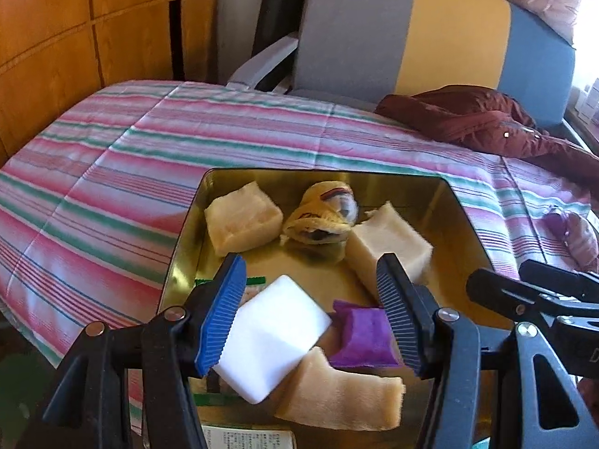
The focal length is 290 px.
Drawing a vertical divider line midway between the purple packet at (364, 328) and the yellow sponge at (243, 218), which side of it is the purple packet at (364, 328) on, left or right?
Right.
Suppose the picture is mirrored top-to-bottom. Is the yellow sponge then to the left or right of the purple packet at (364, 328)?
Left.
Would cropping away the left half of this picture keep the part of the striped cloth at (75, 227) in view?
No.
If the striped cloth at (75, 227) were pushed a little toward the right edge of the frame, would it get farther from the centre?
No.
